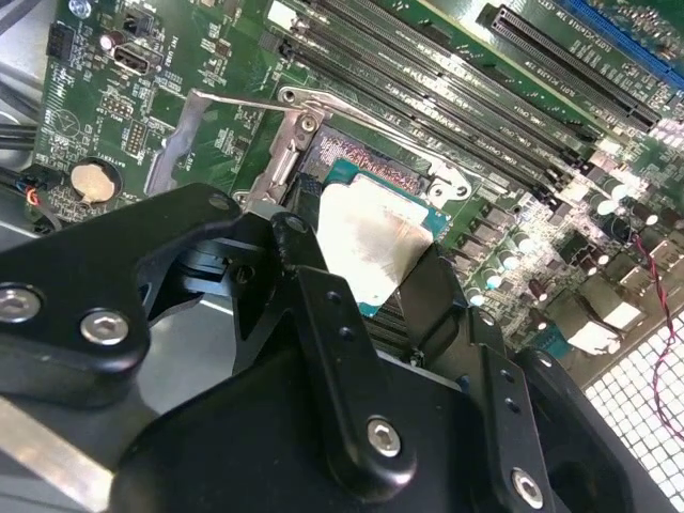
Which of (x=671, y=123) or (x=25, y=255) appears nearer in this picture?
(x=25, y=255)

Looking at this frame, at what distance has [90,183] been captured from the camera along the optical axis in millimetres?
200

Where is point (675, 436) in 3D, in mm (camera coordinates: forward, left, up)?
(185, -149, -81)

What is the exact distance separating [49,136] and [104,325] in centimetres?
17.9

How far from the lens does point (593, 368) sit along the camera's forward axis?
0.766ft

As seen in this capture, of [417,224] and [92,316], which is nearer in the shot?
[92,316]

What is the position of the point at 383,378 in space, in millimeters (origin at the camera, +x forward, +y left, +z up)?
(73, -7, -21)

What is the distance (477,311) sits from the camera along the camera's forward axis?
0.121 metres

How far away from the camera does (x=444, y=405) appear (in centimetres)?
8.5

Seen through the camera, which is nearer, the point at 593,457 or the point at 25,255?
the point at 25,255

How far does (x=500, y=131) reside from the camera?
193mm

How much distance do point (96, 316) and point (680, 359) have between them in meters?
0.241

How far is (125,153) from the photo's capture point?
0.198m

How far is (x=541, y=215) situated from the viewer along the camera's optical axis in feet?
0.713

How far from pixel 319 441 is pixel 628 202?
0.218 m

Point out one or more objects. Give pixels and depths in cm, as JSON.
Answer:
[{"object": "cpu", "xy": [374, 246], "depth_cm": 14.7}]

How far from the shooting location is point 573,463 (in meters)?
0.093
